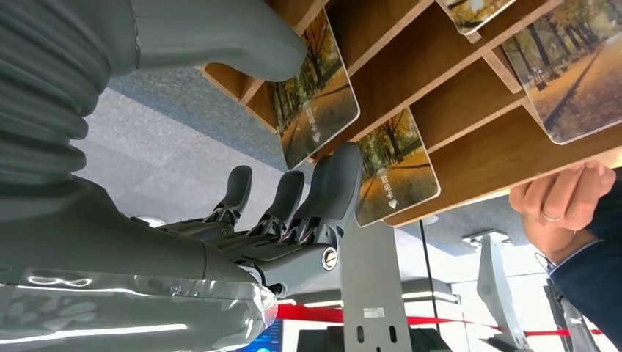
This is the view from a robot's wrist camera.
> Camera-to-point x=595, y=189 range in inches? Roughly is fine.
13 inches
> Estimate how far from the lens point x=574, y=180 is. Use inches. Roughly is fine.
13 inches
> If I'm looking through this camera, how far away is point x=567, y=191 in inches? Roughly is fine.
13 inches
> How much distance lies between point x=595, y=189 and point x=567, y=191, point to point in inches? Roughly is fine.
1 inch
